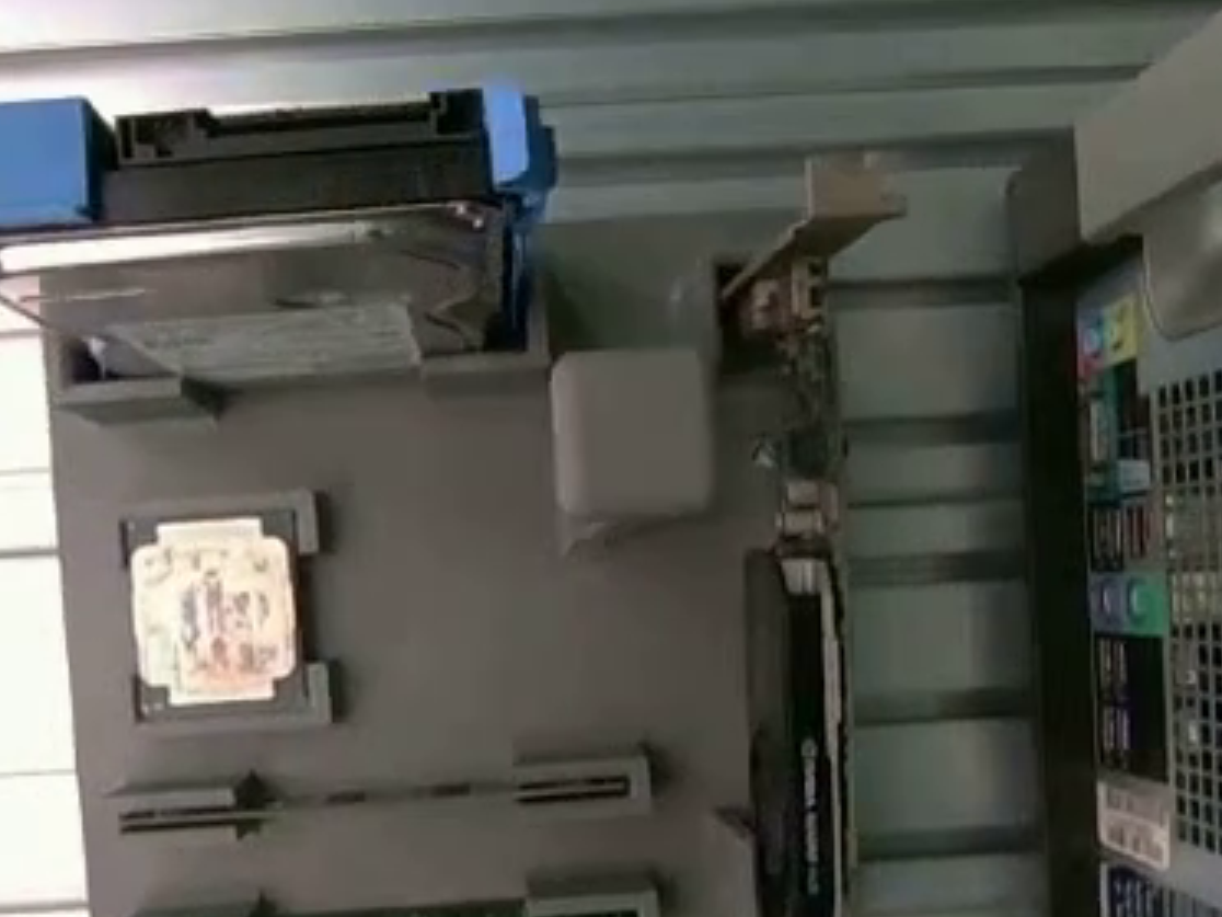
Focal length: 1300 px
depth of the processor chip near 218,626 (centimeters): 34.8
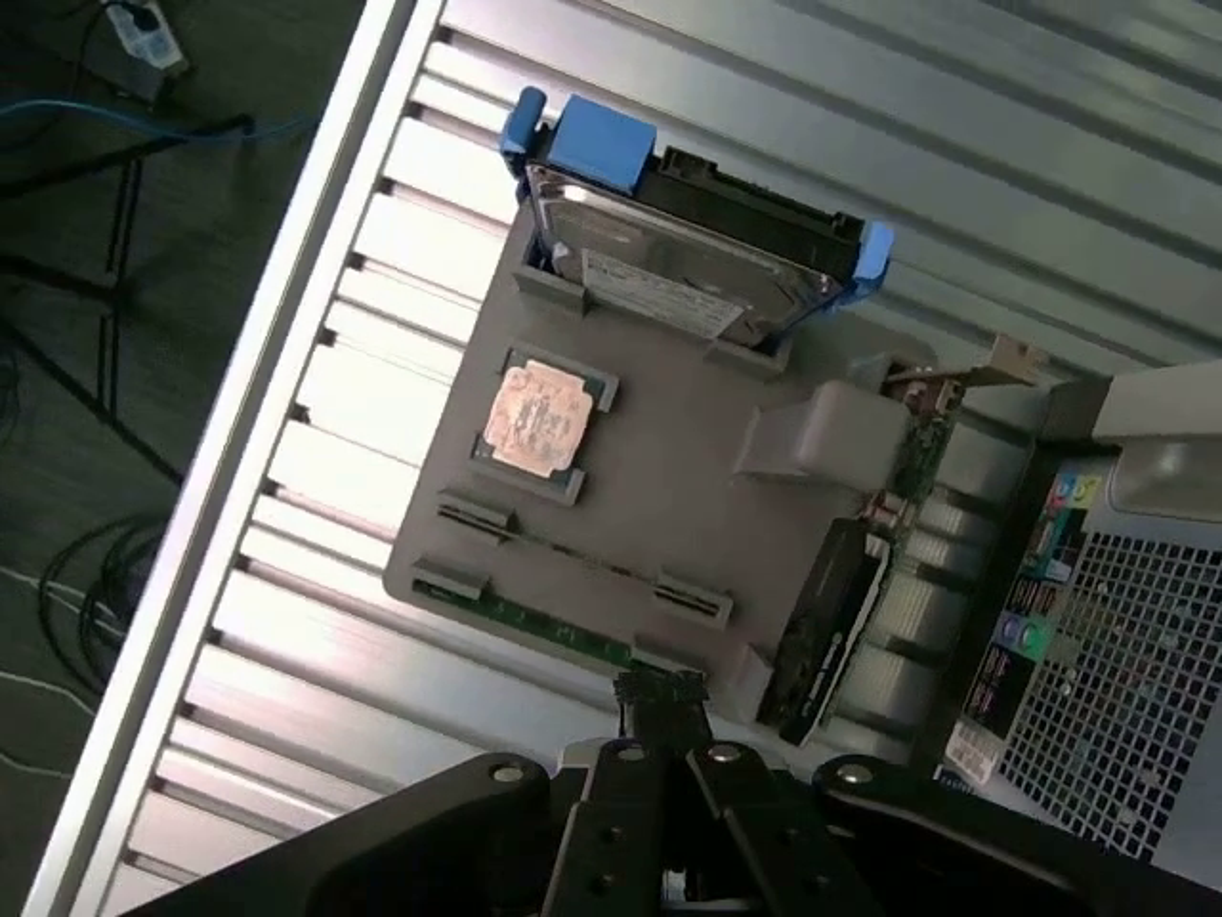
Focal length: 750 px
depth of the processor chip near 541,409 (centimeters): 34.8
